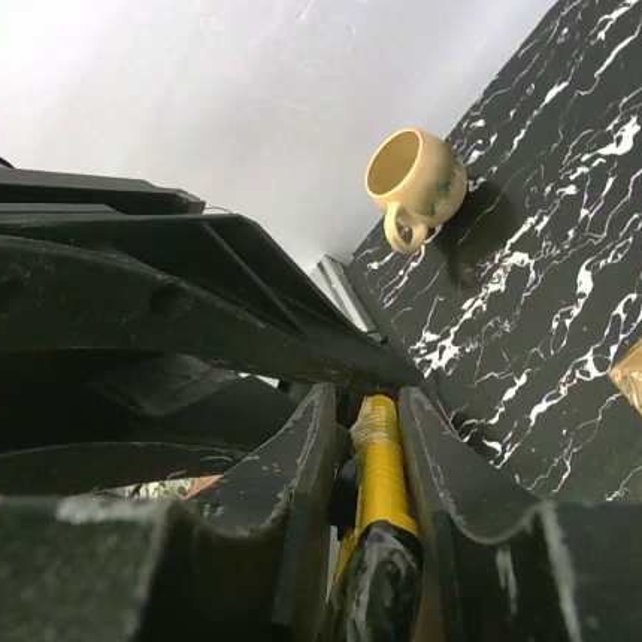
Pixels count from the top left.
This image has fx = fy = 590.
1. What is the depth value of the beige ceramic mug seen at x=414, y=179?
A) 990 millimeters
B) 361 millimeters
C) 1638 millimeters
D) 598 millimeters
D)
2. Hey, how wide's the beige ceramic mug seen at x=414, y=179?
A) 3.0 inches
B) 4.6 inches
B)
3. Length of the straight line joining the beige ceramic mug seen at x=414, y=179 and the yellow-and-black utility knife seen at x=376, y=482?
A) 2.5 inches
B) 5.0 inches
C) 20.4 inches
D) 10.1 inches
C)
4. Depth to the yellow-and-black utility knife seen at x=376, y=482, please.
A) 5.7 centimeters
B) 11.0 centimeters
B)
